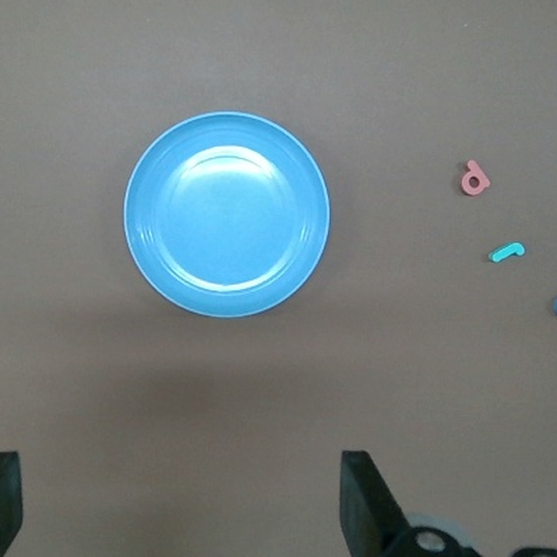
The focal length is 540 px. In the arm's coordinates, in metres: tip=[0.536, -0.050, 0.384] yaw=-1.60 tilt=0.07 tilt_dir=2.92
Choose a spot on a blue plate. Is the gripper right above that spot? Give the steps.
Blue plate: pixel (226, 196)
Spot straight below the gripper: (211, 260)
Offset right in the image ≈ 0.017 m
Offset up in the image ≈ 0.064 m
Image right, in the arm's axes = (cos(yaw), sin(yaw)) = (cos(-1.60), sin(-1.60)) = (-0.029, -1.000)
Image up, in the arm's axes = (-sin(yaw), cos(yaw)) = (1.000, -0.029)
Move = offset right * image right + offset up * image up = 0.017 * (-0.029, -1.000) + 0.064 * (1.000, -0.029) = (0.064, -0.019) m
Goal = tip + move = (0.536, -0.050) + (0.064, -0.019) = (0.600, -0.069) m
Length of the move = sqrt(0.064^2 + (-0.019)^2) = 0.067 m
Lined up (within 0.02 m)? 0.067 >= 0.02, so no
